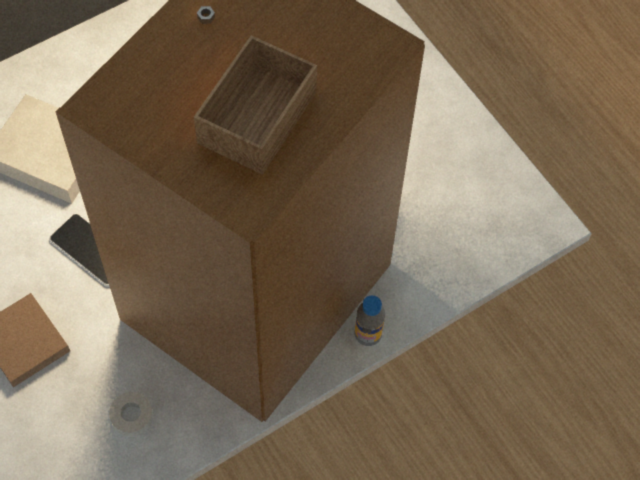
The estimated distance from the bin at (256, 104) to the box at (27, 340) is 2ft.
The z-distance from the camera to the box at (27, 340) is 7ft.
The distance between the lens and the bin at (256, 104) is 5ft.
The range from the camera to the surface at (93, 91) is 5ft.
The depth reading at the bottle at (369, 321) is 6ft.
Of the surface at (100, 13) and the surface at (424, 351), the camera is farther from the surface at (424, 351).
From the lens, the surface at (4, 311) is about 7ft away.
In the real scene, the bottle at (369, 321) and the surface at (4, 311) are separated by 2ft, point to point.
